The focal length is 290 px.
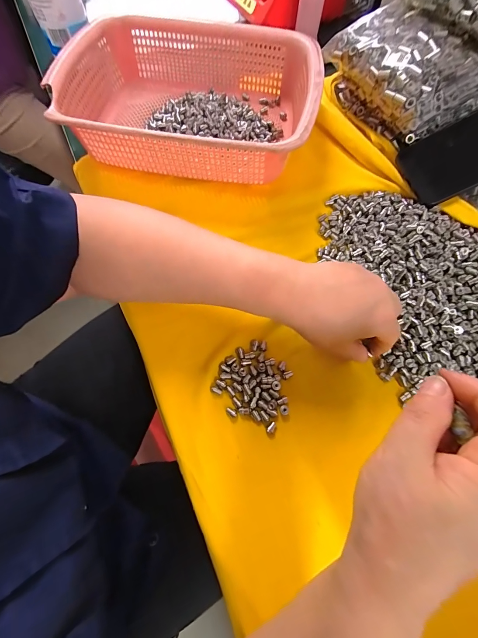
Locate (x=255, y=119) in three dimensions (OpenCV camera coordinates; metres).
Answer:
(0.022, -0.261, 0.385)

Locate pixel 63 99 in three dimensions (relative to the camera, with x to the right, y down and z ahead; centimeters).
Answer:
(-19.6, -24.4, 32.8)

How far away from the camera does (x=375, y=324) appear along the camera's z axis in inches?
8.84

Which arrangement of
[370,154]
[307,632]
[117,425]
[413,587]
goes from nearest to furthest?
[413,587]
[307,632]
[370,154]
[117,425]

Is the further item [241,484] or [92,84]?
[92,84]

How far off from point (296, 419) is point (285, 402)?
1.7 centimetres

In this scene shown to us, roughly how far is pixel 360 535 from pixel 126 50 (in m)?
0.577

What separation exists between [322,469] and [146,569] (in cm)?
26.2

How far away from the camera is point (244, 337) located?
11.50 inches

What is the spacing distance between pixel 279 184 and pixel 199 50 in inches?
8.98

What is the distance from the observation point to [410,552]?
0.129 m

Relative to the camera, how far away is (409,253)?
314 mm

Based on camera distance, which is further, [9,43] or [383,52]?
[9,43]

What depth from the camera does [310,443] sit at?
0.831ft

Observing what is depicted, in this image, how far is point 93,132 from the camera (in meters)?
0.313

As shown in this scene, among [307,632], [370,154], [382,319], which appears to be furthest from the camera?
[370,154]

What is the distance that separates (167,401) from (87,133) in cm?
29.6

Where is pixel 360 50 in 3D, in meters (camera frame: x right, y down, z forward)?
(0.136, -0.299, 0.328)

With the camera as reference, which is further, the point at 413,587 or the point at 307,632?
the point at 307,632

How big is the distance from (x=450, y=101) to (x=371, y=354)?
277 mm

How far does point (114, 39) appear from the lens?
38.6 centimetres

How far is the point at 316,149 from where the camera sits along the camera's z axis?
0.373 m

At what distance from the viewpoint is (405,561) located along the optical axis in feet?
0.424
